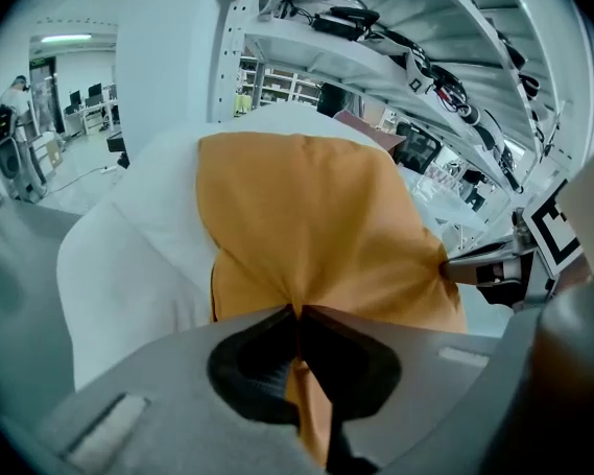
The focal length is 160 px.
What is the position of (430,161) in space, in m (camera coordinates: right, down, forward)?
(1.185, -0.657, 1.064)

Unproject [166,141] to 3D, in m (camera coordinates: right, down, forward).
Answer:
(-0.224, -0.163, 0.196)

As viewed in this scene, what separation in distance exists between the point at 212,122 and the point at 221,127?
153 mm

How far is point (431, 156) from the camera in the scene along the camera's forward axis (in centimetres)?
103.3

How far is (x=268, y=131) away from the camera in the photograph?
0.262 m

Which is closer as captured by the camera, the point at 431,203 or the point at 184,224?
the point at 184,224

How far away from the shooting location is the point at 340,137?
0.316 metres

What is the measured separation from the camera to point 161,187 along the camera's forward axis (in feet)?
0.634

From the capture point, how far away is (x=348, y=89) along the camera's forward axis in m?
0.662

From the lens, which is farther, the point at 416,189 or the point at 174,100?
the point at 416,189

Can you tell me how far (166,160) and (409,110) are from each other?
1.128 meters

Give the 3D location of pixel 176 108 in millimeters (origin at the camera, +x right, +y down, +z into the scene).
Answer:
(-258, -276, 225)

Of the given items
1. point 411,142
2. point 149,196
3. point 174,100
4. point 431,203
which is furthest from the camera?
point 411,142

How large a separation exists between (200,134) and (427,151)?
1.660 m

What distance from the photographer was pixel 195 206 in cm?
22.1

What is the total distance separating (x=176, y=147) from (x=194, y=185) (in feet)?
0.260

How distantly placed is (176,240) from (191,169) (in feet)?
0.388

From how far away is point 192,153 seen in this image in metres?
0.215

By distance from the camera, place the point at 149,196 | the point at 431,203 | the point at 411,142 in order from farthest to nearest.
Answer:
the point at 411,142
the point at 431,203
the point at 149,196

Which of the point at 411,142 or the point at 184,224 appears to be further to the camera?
the point at 411,142

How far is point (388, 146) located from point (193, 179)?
1.312m

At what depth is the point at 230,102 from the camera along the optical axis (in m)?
0.308

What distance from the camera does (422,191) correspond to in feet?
2.609
